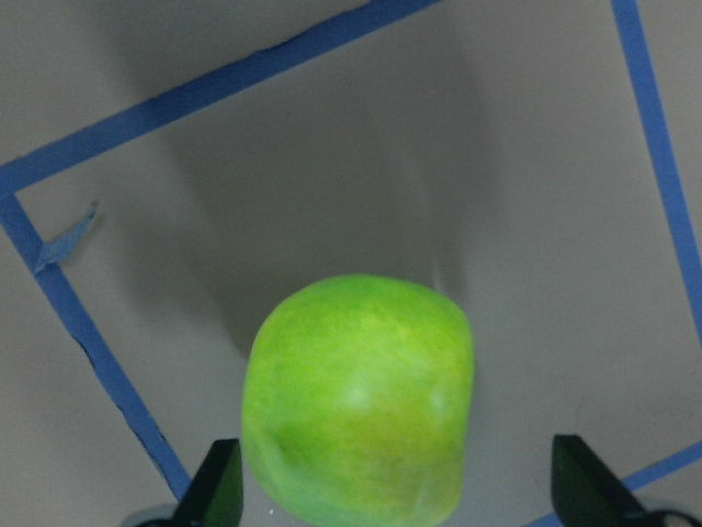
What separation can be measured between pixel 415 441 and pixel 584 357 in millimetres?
97

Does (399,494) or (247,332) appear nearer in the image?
(399,494)

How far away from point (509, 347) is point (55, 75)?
0.19 metres

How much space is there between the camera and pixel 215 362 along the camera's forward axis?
0.19 m

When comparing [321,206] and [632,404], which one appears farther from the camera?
[632,404]

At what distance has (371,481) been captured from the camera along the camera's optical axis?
16.0cm

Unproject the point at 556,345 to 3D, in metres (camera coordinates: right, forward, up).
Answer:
(0.084, 0.212, -0.035)

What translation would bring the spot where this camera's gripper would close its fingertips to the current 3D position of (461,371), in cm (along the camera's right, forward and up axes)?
(2.4, 1.2, 2.1)

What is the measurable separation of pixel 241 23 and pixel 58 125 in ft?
0.23

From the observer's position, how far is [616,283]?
20.9 centimetres

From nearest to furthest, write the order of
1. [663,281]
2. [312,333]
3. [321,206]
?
[312,333] < [321,206] < [663,281]

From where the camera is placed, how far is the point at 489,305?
20.4 cm

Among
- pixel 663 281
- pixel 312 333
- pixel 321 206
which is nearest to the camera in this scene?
pixel 312 333

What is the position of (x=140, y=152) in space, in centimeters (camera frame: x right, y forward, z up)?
(-7.3, 17.2, 3.8)

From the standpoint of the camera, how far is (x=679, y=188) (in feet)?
0.67

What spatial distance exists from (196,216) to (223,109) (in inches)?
1.51

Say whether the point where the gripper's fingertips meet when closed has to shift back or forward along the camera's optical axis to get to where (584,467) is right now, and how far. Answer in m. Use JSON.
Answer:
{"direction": "back", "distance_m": 0.035}

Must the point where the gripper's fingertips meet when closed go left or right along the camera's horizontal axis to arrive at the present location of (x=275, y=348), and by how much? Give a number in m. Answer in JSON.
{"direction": "left", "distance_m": 0.038}

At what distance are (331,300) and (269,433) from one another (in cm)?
4.7

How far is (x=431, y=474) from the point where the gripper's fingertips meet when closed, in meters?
0.02

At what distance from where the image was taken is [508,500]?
22.8 cm

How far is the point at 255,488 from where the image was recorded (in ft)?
0.68

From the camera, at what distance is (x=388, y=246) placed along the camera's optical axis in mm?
193

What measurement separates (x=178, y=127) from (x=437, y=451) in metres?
0.14

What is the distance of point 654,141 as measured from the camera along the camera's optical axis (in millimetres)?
197

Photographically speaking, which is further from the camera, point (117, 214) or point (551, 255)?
point (551, 255)

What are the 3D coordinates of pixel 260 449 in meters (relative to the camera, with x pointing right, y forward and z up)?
(-0.031, 0.164, -0.061)
